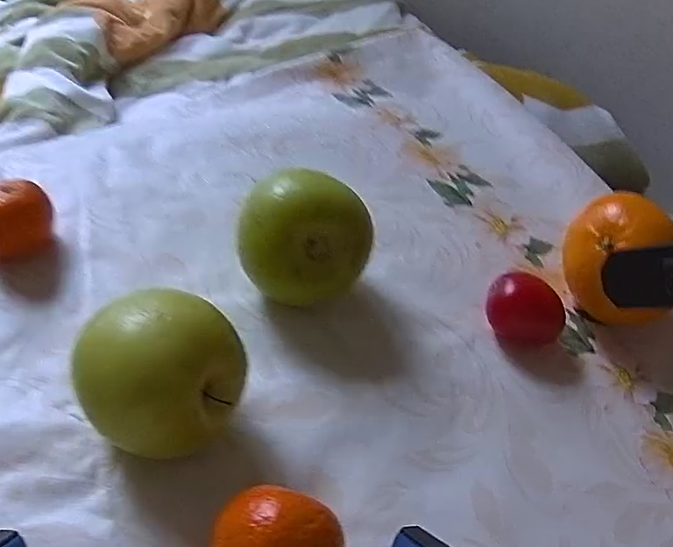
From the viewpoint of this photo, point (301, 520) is 6 inches away.
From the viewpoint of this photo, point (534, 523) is 8 inches away.
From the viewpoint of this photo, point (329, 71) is 16 inches away.
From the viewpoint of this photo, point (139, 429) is 7 inches away.
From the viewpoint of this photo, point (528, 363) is 10 inches away.
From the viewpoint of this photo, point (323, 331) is 10 inches away.
